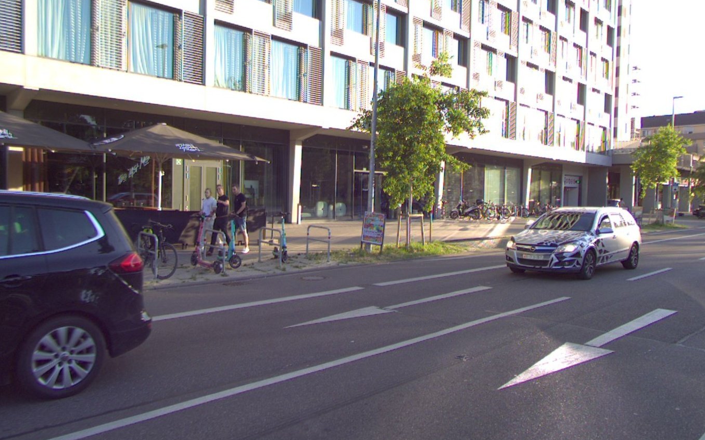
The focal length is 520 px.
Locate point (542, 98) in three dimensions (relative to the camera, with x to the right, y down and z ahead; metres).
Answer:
(13.25, -8.18, 36.93)

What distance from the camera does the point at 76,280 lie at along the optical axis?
4.02 meters

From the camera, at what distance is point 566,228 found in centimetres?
1190

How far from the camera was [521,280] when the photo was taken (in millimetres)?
10420

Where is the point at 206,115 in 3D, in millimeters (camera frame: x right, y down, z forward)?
(-5697, -3948, 19794)

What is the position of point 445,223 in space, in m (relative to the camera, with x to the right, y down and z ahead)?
(4.56, 0.18, 25.92)

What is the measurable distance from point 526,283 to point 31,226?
28.1ft

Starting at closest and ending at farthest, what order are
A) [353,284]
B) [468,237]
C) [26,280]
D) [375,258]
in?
[26,280] < [353,284] < [375,258] < [468,237]

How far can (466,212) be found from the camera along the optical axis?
32147 millimetres

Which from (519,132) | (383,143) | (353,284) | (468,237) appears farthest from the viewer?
(519,132)

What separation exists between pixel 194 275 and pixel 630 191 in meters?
52.8

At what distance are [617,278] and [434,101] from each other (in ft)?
22.4

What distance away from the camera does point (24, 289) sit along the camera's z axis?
3711 millimetres

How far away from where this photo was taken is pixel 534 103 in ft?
118

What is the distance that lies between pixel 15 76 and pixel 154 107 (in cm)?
488

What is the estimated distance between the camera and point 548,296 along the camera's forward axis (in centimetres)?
868

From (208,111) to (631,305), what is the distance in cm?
1528

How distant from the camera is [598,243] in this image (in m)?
11.3

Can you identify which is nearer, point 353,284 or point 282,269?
point 353,284

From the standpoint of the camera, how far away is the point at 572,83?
40.6 m

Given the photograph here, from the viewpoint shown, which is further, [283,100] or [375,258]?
[283,100]

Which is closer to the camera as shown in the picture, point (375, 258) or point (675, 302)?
point (675, 302)

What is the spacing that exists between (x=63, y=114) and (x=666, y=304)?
1748cm
